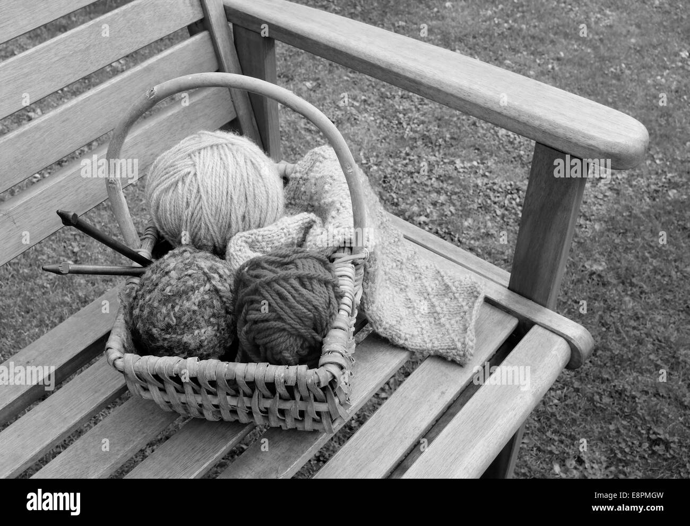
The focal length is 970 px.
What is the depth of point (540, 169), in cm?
104.8
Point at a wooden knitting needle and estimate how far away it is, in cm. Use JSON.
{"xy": [94, 269], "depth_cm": 96.5}
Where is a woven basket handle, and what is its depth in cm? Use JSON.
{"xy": [244, 85], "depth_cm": 98.3}
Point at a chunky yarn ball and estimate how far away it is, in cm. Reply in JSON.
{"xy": [213, 191], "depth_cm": 102.5}
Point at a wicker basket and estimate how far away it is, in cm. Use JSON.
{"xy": [246, 380], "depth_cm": 92.6}
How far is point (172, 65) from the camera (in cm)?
121.3
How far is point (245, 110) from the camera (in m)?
1.311
